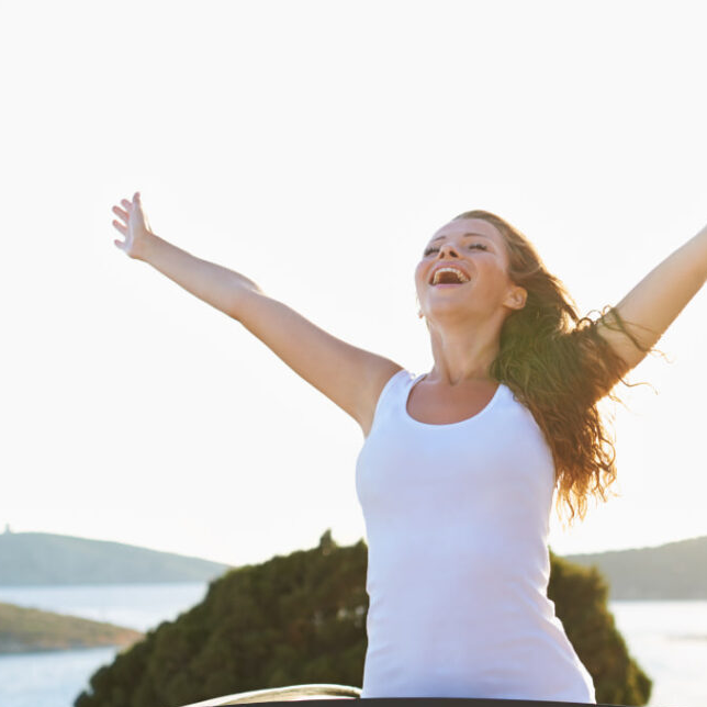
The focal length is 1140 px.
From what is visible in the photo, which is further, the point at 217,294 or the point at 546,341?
the point at 217,294

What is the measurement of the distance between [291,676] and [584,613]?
2381 millimetres

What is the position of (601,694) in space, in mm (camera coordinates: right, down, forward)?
(1890, 2604, 8513)

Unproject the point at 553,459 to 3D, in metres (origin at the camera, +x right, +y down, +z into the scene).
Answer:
(0.39, 0.20, 2.18)

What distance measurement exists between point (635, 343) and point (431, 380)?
0.43 metres

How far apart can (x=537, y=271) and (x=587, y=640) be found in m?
6.78

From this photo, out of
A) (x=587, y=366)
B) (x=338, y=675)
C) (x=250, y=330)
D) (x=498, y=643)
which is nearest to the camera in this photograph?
(x=498, y=643)

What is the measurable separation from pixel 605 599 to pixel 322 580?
2302mm

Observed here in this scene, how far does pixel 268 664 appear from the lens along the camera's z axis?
28.5 ft

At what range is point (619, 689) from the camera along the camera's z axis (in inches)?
339

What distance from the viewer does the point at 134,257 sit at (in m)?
3.14

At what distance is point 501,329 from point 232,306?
69 centimetres

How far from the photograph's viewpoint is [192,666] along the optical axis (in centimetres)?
886

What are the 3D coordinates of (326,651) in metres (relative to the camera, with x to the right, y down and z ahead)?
(-0.21, 2.29, 8.69)

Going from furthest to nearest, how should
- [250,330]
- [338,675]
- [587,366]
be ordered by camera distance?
[338,675]
[250,330]
[587,366]

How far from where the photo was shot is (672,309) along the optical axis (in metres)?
2.28

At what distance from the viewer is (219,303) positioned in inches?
113

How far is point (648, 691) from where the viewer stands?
9110 mm

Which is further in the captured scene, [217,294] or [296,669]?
[296,669]

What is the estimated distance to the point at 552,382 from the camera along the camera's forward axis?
2.23 m

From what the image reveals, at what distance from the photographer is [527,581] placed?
6.45 feet

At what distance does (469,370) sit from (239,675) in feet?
22.6

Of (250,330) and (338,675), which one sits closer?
(250,330)
